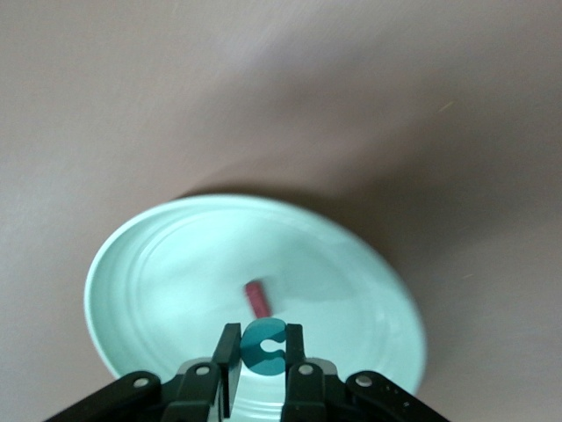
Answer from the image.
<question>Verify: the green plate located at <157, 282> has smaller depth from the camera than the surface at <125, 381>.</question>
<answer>nope</answer>
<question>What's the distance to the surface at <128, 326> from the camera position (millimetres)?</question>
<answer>217mm</answer>
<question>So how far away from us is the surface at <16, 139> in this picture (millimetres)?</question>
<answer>185mm</answer>
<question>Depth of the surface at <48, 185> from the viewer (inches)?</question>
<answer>7.7in</answer>
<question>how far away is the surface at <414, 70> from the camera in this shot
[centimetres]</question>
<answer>14.2cm</answer>
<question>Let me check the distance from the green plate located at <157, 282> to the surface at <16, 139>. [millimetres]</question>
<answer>110mm</answer>
